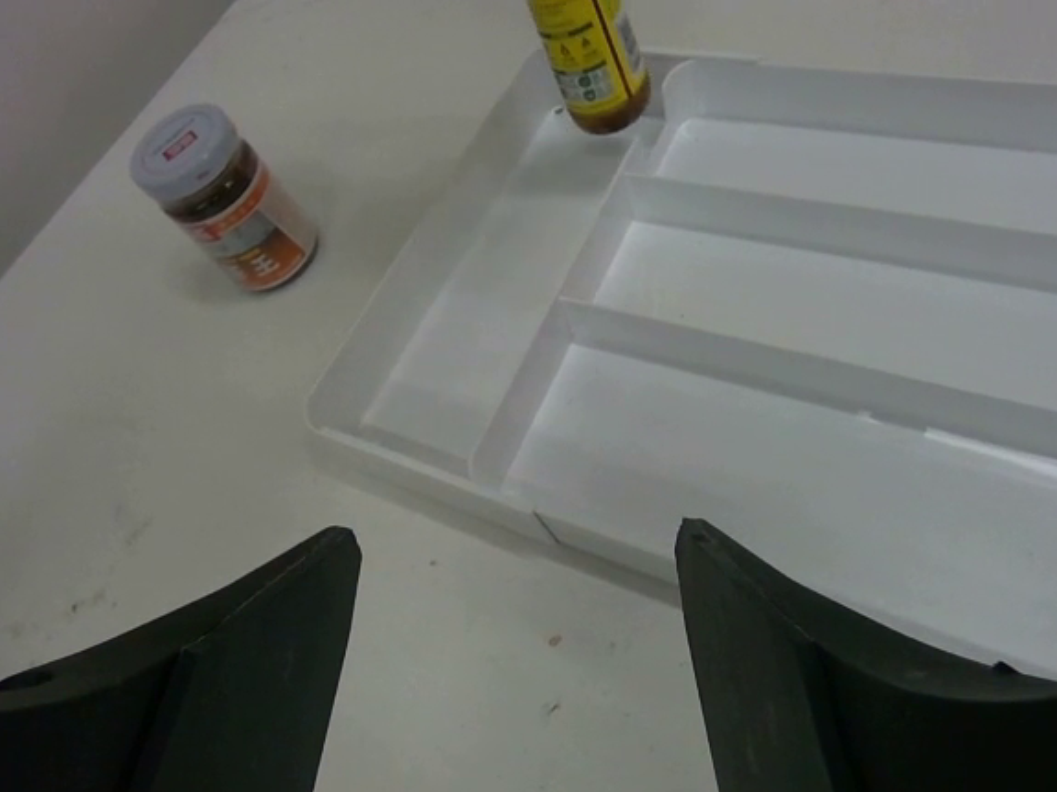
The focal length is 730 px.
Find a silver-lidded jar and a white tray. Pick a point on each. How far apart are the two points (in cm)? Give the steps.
Silver-lidded jar: pixel (225, 192), depth ≈ 39.2 cm
White tray: pixel (868, 384), depth ≈ 30.0 cm
Difference in the image plane ≈ 32.9 cm
Depth difference = 39.2 - 30.0 = 9.2 cm
Total distance = √(difference in the image plane² + depth difference²) = √(32.9² + 9.2²) = 34.2 cm
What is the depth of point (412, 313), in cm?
39.4
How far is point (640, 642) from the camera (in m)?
0.296
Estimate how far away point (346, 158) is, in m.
0.493
